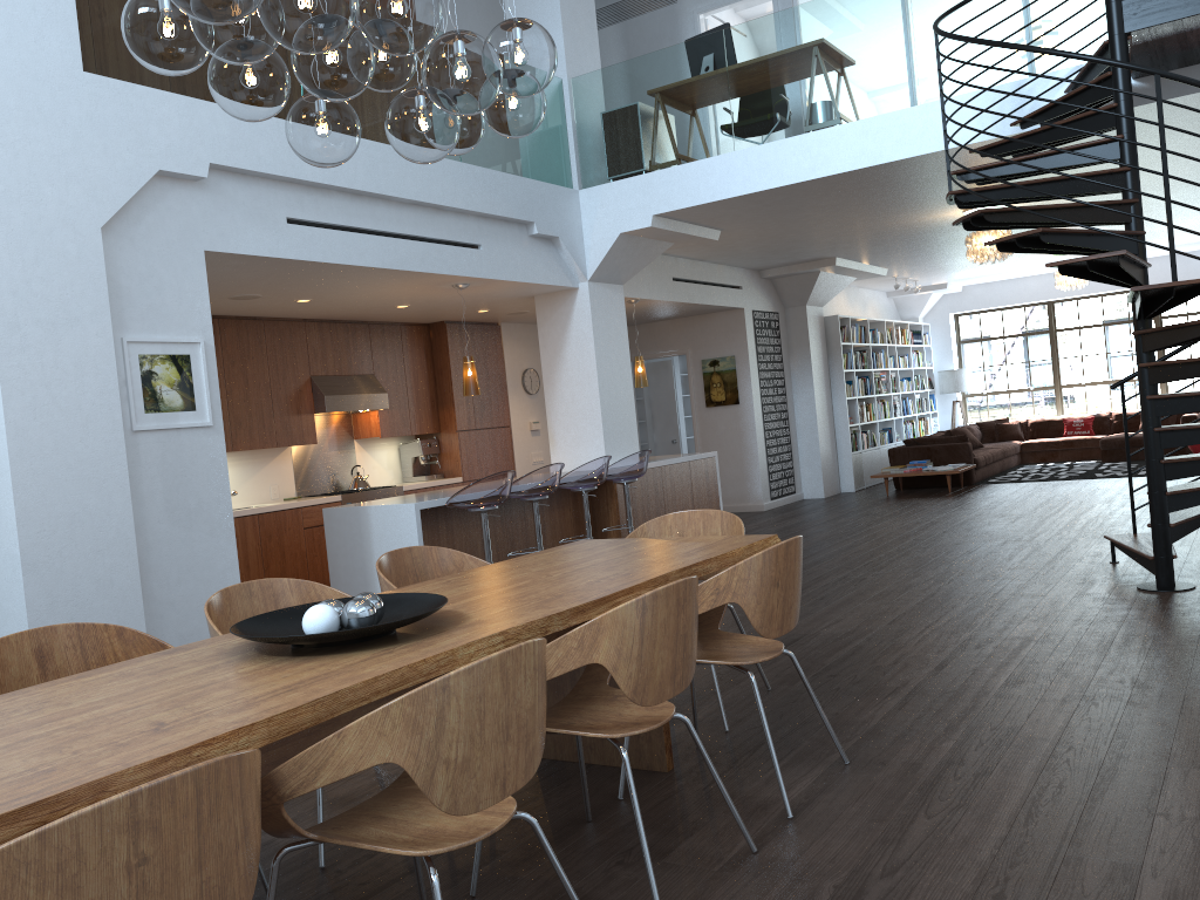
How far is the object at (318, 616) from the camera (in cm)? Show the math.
Edges: (302, 618), (340, 618)
Actual span: about 10.3 cm
Span in the image = 340 - 302 = 38 px
Focal length: about 1040 px
Depth = focal length * actual span / span in the image = 1040 * 10.3 / 38 = 281.9 cm
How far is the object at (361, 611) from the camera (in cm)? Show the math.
Edges: (342, 611), (381, 611)
Actual span: about 10.8 cm
Span in the image = 381 - 342 = 39 px
Depth = focal length * actual span / span in the image = 1040 * 10.8 / 39 = 288.0 cm
